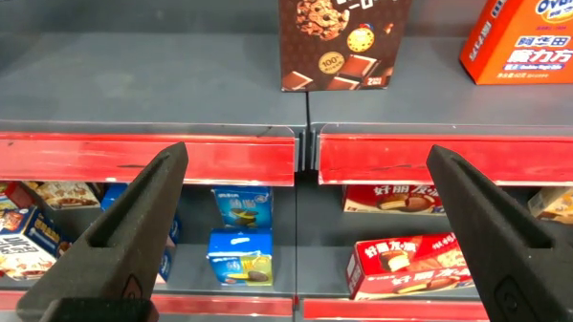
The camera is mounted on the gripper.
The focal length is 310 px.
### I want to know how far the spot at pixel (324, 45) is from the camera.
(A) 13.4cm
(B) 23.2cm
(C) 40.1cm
B

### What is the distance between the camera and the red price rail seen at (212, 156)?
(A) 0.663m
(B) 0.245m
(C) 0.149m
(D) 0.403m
B

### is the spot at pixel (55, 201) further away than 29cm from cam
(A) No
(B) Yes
B

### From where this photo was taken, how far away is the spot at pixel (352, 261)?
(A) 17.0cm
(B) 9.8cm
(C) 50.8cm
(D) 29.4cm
C

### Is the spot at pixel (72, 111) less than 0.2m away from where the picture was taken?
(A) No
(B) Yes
A

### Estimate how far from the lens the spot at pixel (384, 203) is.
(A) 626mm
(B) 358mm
A

